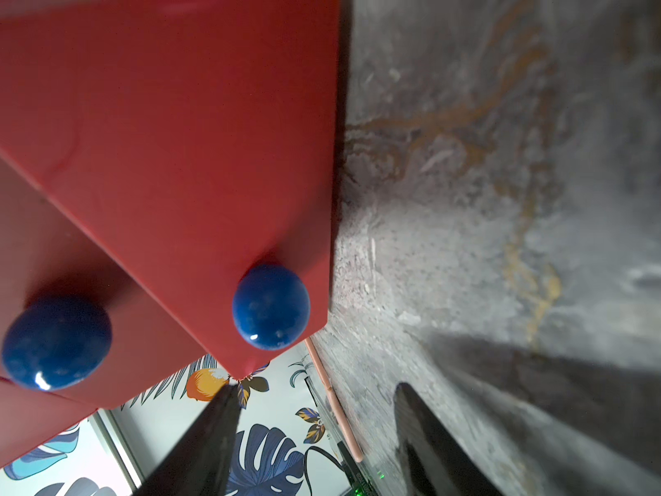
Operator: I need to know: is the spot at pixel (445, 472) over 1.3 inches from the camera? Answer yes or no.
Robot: Yes
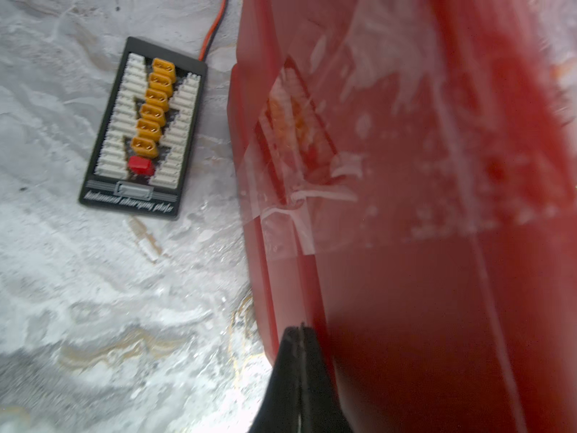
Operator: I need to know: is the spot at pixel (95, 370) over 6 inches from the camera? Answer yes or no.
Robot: Yes
